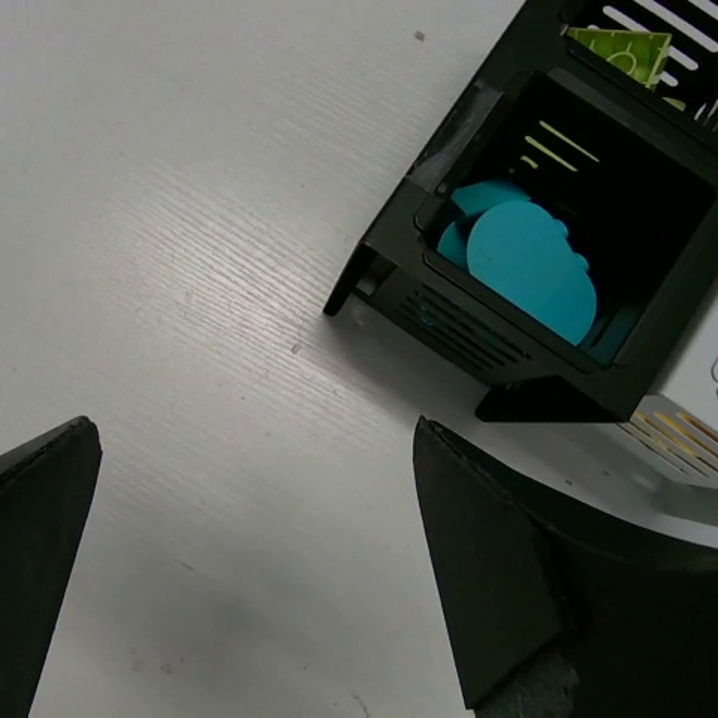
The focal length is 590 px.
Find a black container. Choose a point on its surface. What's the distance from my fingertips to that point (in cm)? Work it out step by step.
Where the fingertips would meet: pixel (255, 433), depth ≈ 14.9 cm
Black container: pixel (649, 183), depth ≈ 21.2 cm
Ahead = object depth - fingertip depth = 21.2 - 14.9 = 6.3 cm
Right of the fingertips ≈ 14.2 cm
Down from the fingertips ≈ -8.4 cm
Distance = √(ahead² + right² + down²) = √(6.3² + 14.2² + (-8.4)²) = 17.7 cm
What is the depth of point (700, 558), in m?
0.067
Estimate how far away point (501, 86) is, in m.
0.199
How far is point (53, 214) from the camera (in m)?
0.322
